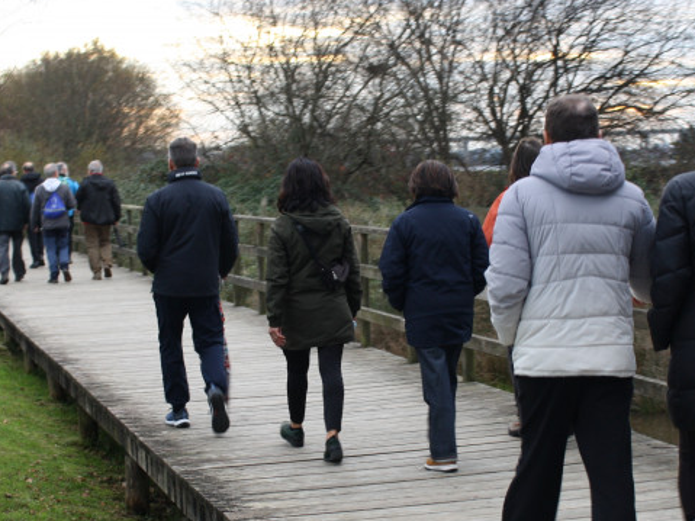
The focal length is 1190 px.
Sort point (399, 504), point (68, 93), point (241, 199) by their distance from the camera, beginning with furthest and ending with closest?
point (68, 93)
point (241, 199)
point (399, 504)

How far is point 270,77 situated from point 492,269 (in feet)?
61.4

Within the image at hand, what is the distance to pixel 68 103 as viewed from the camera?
36.4m

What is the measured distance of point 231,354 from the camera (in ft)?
34.7

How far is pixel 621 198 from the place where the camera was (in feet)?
12.8

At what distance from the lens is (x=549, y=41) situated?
19819mm

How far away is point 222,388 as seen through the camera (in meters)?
7.18

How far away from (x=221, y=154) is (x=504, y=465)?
17.9 meters

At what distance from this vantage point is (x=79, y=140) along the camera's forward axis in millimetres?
36013

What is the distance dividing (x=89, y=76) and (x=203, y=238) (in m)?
31.1

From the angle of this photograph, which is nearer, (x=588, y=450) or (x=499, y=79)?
(x=588, y=450)

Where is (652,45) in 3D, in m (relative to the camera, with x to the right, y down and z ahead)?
(4.87, -3.42, 19.11)

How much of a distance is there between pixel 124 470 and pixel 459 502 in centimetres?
459

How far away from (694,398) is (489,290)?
0.74 m

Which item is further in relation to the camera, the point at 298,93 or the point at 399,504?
the point at 298,93

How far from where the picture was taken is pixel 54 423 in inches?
413

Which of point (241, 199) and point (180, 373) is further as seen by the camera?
point (241, 199)

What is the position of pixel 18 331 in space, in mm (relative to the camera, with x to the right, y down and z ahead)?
(-3381, 731, 12235)

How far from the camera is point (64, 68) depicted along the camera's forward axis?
120 ft

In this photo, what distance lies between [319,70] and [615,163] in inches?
720

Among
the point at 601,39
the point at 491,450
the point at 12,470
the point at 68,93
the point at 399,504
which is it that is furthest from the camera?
the point at 68,93

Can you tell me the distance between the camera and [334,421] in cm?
632

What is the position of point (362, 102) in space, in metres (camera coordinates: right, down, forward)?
(0.27, -2.92, 22.17)
